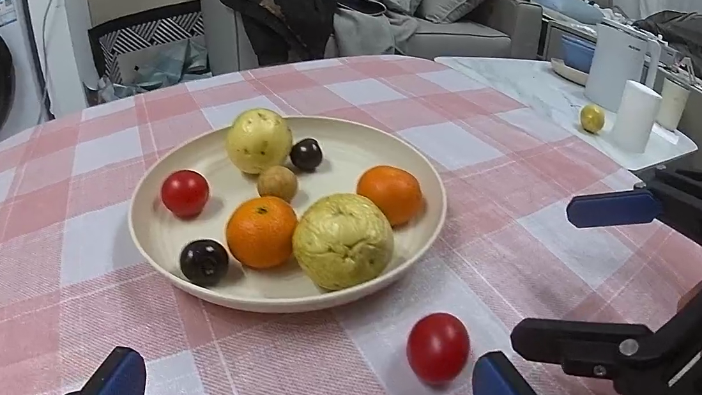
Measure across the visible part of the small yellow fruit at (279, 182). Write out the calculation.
Actual span ≈ 2.6 cm
Edges: (258, 177), (297, 187)
Span in pixels = √((297 − 258)² + (187 − 177)²) = 40 px
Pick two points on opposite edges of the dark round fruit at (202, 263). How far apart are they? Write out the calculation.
Actual span ≈ 2.5 cm
Edges: (179, 263), (228, 263)
Span in pixels = 228 − 179 = 49 px
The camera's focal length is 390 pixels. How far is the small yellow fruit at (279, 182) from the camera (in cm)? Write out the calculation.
Depth = focal length × actual span ÷ span in pixels = 390 × 2.6 ÷ 40 = 25.4 cm
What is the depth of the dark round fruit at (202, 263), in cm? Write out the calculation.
Depth = focal length × actual span ÷ span in pixels = 390 × 2.5 ÷ 49 = 19.9 cm
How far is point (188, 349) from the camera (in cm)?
17.9
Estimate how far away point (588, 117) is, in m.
0.572
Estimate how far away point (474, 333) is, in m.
0.182
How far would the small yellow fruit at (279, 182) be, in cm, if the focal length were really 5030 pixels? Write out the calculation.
Depth = focal length × actual span ÷ span in pixels = 5030 × 2.6 ÷ 40 = 326.9 cm
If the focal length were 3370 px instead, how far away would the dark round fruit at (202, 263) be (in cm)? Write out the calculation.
Depth = focal length × actual span ÷ span in pixels = 3370 × 2.5 ÷ 49 = 171.9 cm
